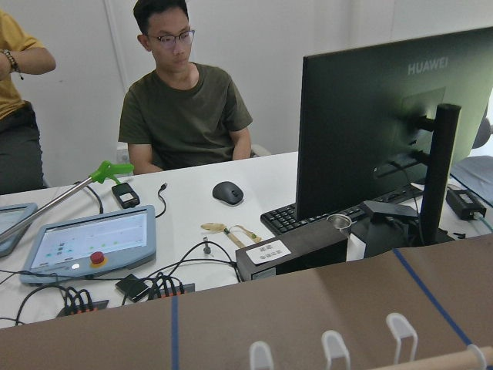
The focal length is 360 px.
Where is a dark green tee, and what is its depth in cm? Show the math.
Position in the image: (187, 125)
Endpoints: (120, 126), (245, 107)
Size in the image = sqrt((245 - 120)^2 + (126 - 107)^2) = 126 px
Physical size ≈ 50.0 cm
Distance from the camera = focal length * physical size / size in the image = 360 * 50.0 / 126 = 142.9 cm
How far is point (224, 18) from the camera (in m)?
2.178
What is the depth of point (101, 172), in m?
1.059
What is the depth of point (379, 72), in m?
0.602
